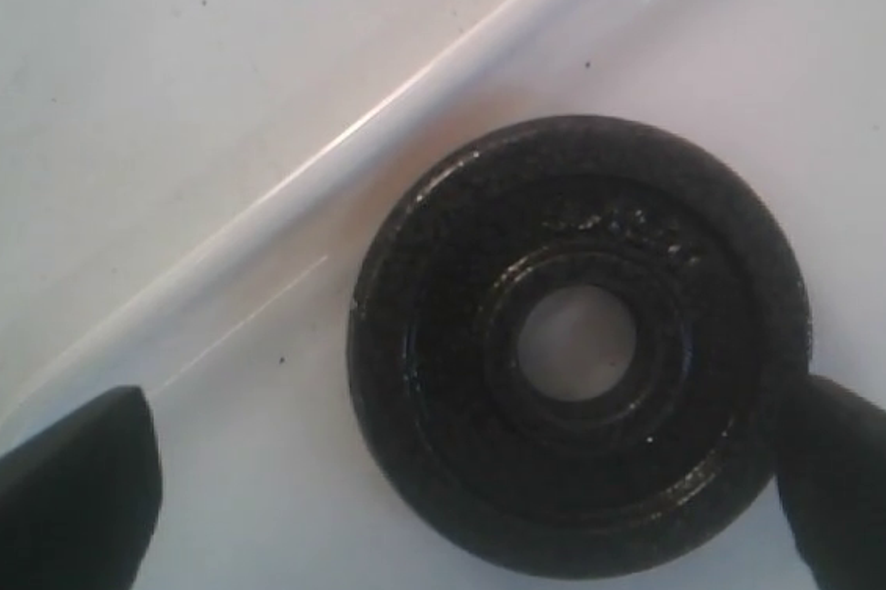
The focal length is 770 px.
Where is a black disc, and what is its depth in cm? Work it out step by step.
Position in the image: (607, 485)
Edge pixels: (499, 562), (652, 128)
Apparent span = √((652 − 499)² + (562 − 128)²) = 460 px
Actual span ≈ 8.2 cm
Distance from the camera = focal length × actual span / apparent span = 770 × 8.2 / 460 = 13.7 cm
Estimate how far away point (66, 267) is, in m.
0.152
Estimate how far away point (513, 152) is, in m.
0.136
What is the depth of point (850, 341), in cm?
16.8
